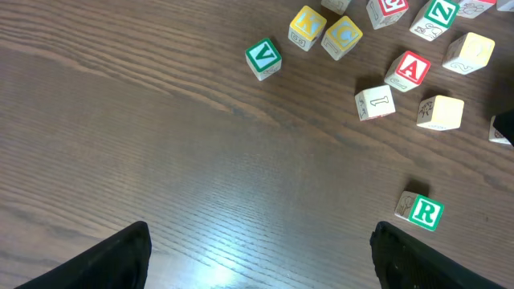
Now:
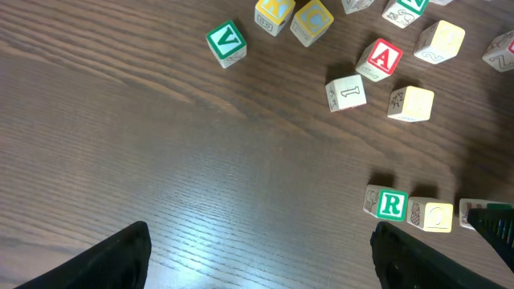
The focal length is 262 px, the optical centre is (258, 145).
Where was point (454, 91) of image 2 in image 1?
[485, 100]
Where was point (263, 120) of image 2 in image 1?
[295, 128]
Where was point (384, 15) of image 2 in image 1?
[411, 29]
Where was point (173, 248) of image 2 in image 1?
[209, 246]
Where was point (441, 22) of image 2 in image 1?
[469, 34]
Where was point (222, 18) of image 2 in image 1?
[259, 36]
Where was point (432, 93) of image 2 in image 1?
[462, 102]
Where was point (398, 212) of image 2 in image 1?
[431, 221]
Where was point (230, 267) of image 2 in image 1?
[262, 267]
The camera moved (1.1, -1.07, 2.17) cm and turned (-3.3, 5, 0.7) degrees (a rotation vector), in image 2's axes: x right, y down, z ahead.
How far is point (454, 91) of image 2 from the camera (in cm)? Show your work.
Same point in image 1: (485, 100)
Lens distortion: small
With the camera's turn undone = (485, 100) rotated by (3.3, -5, -0.7) degrees = (449, 85)
Shift in y = 85 − 91 = -6 px, too small to triangulate
Depth by eye ≈ 29.7 cm
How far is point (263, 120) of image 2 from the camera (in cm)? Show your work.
Same point in image 1: (295, 128)
Lens distortion: small
With the camera's turn undone = (295, 128) rotated by (3.3, -5, -0.7) degrees = (272, 113)
Shift in x = 272 − 263 = 9 px, too small to triangulate
Depth by eye ≈ 28.7 cm
